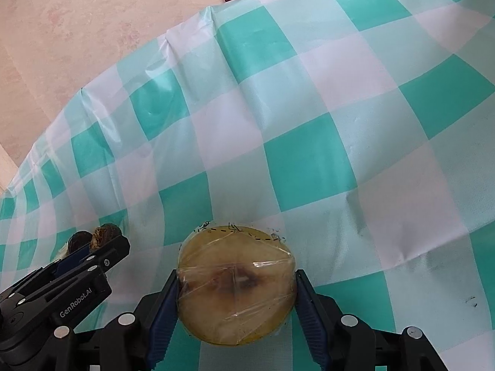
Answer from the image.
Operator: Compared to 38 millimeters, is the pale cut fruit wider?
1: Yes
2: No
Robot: 1
